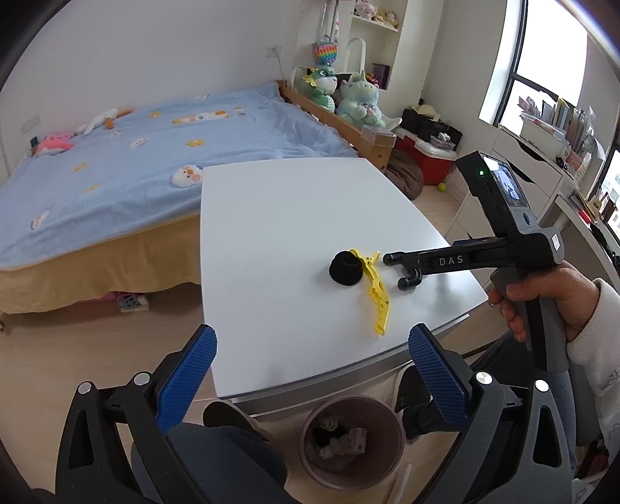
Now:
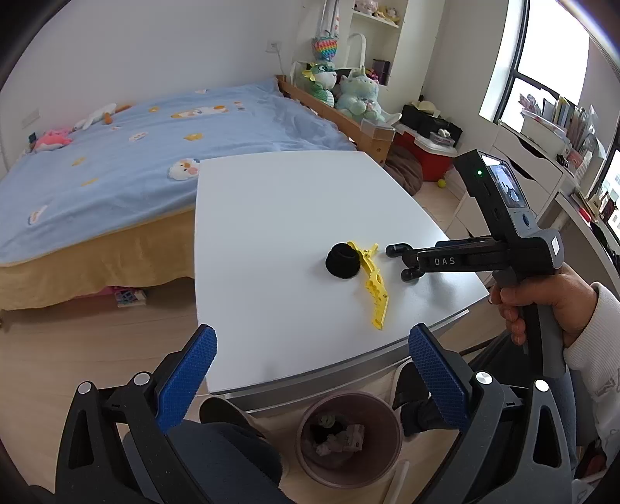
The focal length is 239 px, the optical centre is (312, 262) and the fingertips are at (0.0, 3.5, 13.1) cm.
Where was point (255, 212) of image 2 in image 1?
[259, 220]
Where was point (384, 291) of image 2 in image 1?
[386, 298]
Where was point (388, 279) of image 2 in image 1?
[389, 286]
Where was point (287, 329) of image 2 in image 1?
[291, 335]
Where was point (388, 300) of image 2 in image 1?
[390, 306]
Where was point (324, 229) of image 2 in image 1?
[327, 237]
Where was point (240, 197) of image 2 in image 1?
[243, 205]
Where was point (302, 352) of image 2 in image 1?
[306, 357]
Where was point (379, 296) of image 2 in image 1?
[381, 303]
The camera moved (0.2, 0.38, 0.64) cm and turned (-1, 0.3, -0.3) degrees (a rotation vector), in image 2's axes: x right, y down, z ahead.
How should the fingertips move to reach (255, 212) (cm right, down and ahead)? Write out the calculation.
In image 1: (259, 220)
Lens distortion: small
With the camera's turn undone = (259, 220) rotated by (1, -0.3, 0.3) degrees = (258, 215)
Parallax in x = 258 - 255 = 3 px, too small to triangulate
Estimated depth ≈ 29.6 cm
Right of the camera ≈ -7.3 cm
Down from the camera ≈ -6.5 cm
From the fingertips = (right, down, depth) - fingertips = (-7.3, -6.5, 29.6) - (0.0, 3.5, 13.1) = (-7.3, -10.0, 16.5) cm
Between the fingers? no
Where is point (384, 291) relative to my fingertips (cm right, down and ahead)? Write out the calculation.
In image 1: (386, 298)
Lens distortion: small
With the camera's turn undone = (386, 298) rotated by (1, -0.3, 0.3) degrees = (384, 294)
Parallax in y = 294 - 291 = 3 px, too small to triangulate
Estimated depth ≈ 22.5 cm
Right of the camera ≈ 7.0 cm
Down from the camera ≈ 2.8 cm
From the fingertips = (right, down, depth) - fingertips = (7.0, 2.8, 22.5) - (0.0, 3.5, 13.1) = (7.0, -0.7, 9.4) cm
Between the fingers? no
